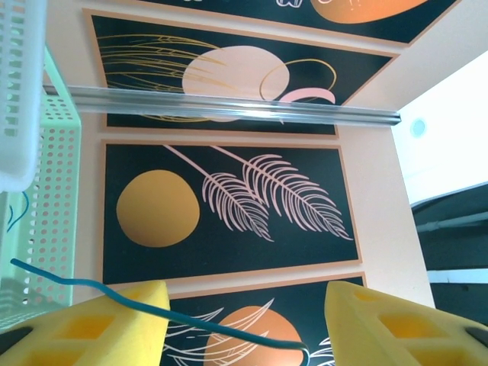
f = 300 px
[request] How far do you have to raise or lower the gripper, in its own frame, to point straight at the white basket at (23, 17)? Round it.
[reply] 0.09 m up
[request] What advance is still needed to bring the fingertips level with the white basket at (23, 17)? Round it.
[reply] approx. 0.24 m
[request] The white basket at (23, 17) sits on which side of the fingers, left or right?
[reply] left
